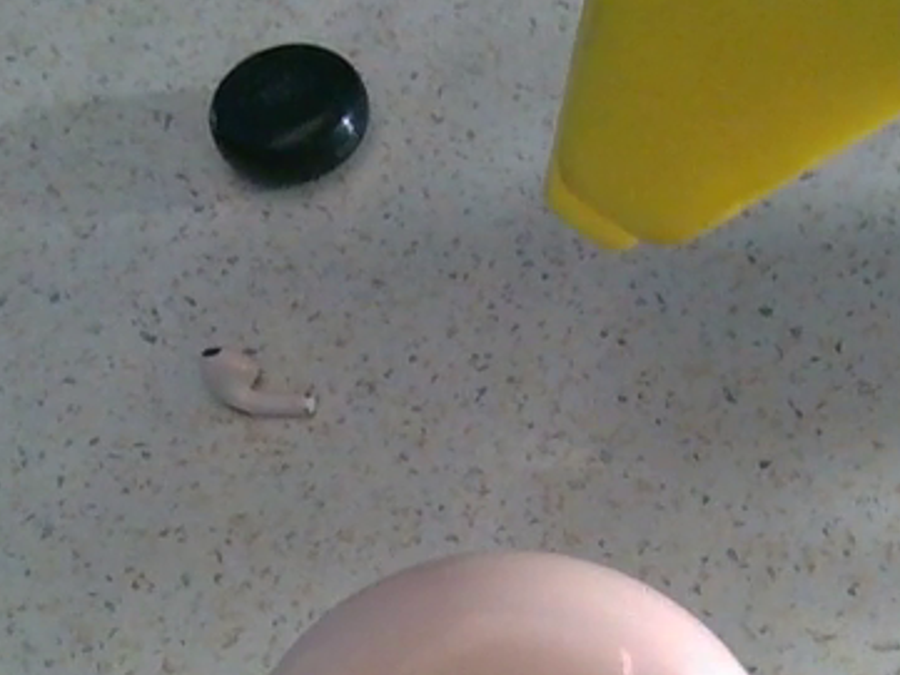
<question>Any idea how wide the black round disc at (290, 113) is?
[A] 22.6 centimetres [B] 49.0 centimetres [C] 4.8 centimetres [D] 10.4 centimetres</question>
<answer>C</answer>
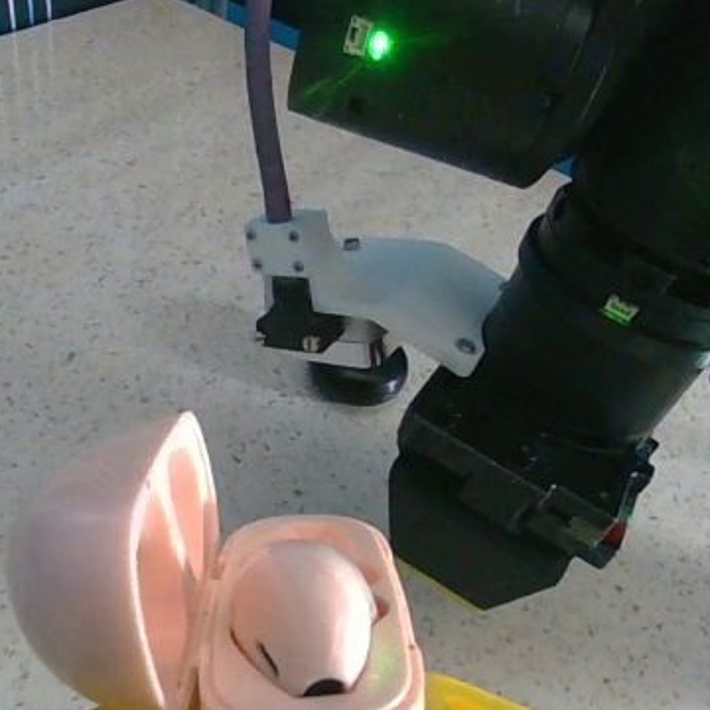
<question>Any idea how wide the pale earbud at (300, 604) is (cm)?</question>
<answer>1.3 centimetres</answer>
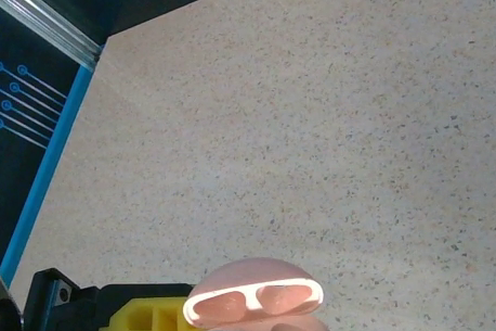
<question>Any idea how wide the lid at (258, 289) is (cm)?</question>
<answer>2.1 centimetres</answer>
